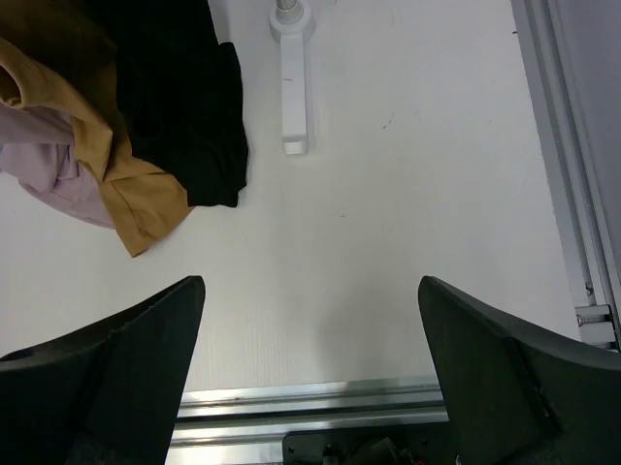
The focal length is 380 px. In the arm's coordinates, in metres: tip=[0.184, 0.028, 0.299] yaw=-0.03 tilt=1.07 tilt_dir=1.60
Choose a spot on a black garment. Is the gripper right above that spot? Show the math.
Black garment: at (179, 97)
Where the gripper would land: (341, 303)
Offset right in the picture ≈ -0.174 m
Offset up in the picture ≈ 0.228 m
Picture right, in the arm's axes = (cos(yaw), sin(yaw)) = (cos(-0.03), sin(-0.03)) = (1.000, -0.030)
Picture up, in the arm's axes = (-sin(yaw), cos(yaw)) = (0.030, 1.000)
Move = offset right × picture right + offset up × picture up = -0.174 × (1.000, -0.030) + 0.228 × (0.030, 1.000) = (-0.167, 0.233) m
Target = tip + move = (0.184, 0.028) + (-0.167, 0.233) = (0.017, 0.261) m
Length of the move = √((-0.167)² + 0.233²) = 0.287 m
Lined up (within 0.02 m)? 0.287 ≥ 0.02, so no
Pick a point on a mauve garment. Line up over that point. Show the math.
Mauve garment: at (35, 135)
Where the gripper would land: (341, 303)
Offset right in the picture ≈ -0.315 m
Offset up in the picture ≈ 0.175 m
Picture right, in the arm's axes = (cos(yaw), sin(yaw)) = (cos(-0.03), sin(-0.03)) = (1.000, -0.030)
Picture up, in the arm's axes = (-sin(yaw), cos(yaw)) = (0.030, 1.000)
Move = offset right × picture right + offset up × picture up = -0.315 × (1.000, -0.030) + 0.175 × (0.030, 1.000) = (-0.310, 0.184) m
Target = tip + move = (0.184, 0.028) + (-0.310, 0.184) = (-0.126, 0.212) m
Length of the move = √((-0.310)² + 0.184²) = 0.360 m
Already lined up (within 0.02 m)? 0.360 ≥ 0.02, so no
